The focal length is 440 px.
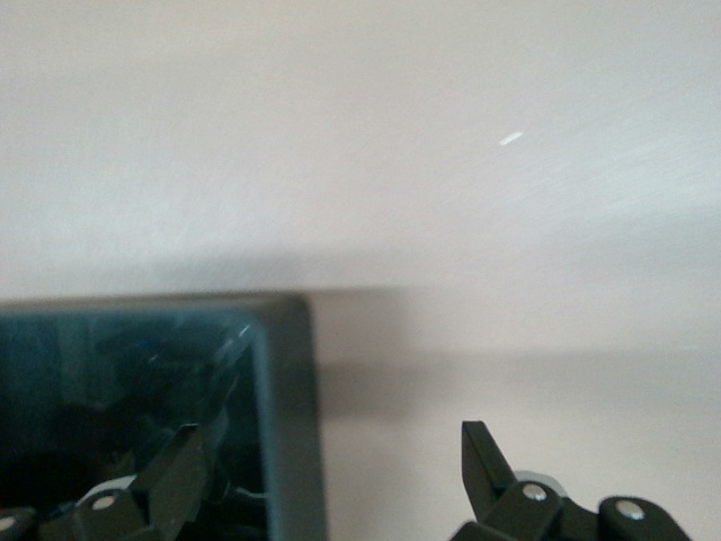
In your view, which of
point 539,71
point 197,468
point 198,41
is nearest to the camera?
point 197,468

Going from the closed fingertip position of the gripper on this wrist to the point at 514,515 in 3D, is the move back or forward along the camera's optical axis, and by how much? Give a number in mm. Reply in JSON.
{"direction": "back", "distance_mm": 69}

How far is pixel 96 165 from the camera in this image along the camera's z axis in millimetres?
286

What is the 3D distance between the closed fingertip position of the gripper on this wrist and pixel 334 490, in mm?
145

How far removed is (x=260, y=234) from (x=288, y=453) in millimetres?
132

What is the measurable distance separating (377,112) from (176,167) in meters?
0.13

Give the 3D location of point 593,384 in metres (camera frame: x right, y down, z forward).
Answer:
(0.133, 0.065, 0.250)

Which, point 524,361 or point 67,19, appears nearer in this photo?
point 524,361

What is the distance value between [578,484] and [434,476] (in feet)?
0.28

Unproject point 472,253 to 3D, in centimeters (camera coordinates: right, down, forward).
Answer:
(6.4, -1.1, 25.4)

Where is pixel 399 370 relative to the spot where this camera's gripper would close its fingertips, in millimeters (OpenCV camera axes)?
(33, 0, 105)

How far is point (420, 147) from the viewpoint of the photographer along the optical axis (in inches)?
9.96

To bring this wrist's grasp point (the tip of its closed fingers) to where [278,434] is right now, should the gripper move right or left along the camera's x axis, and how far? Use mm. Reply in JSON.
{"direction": "left", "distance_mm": 27}

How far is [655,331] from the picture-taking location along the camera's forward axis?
24.2cm

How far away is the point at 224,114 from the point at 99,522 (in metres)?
0.23

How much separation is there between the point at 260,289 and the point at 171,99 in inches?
5.19

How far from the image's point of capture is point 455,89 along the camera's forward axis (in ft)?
0.81

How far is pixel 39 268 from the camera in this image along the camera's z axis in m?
0.30

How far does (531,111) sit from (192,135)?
20.4 cm

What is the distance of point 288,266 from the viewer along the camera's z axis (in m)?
0.27

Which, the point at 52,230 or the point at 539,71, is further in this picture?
the point at 52,230

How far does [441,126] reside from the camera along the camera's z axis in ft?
0.82

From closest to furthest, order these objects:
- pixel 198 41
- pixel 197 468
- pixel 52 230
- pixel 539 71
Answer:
pixel 197 468
pixel 539 71
pixel 198 41
pixel 52 230

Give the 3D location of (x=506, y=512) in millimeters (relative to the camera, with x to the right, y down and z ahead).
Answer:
(32, 53, 96)

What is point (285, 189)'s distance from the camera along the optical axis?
0.27 m

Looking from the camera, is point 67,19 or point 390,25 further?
point 67,19

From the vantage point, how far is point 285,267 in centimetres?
27.3
